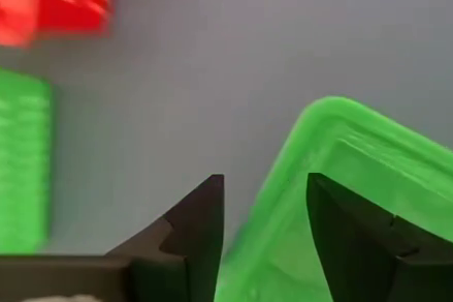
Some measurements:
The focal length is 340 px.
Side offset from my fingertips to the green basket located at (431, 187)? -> 6.5 cm right, approximately.
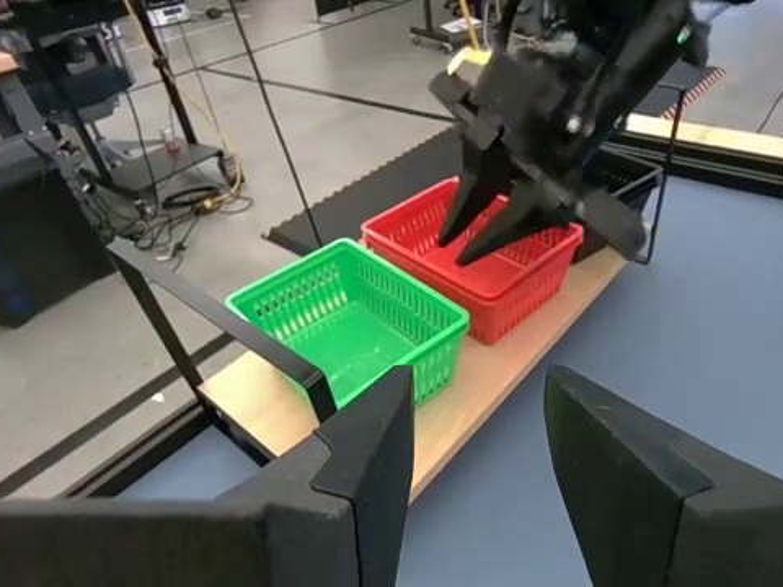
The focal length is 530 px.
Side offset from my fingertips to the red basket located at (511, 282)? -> 4.6 cm right, approximately.
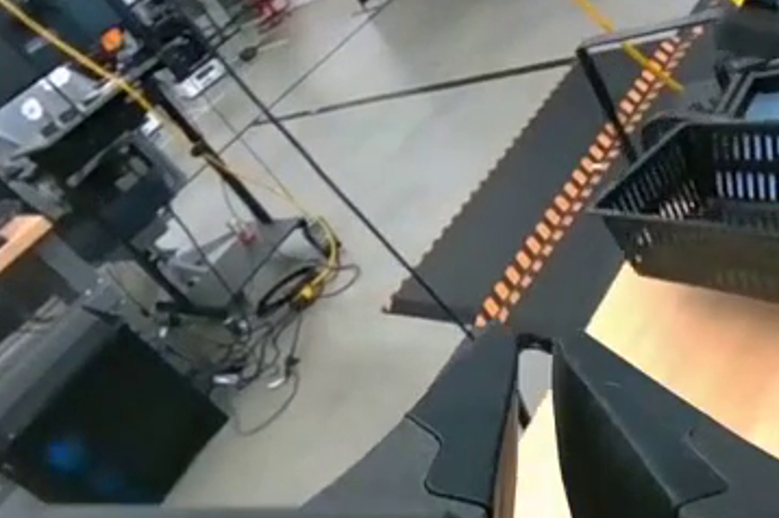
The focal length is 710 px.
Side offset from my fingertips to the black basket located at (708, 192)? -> 14.0 cm right, approximately.
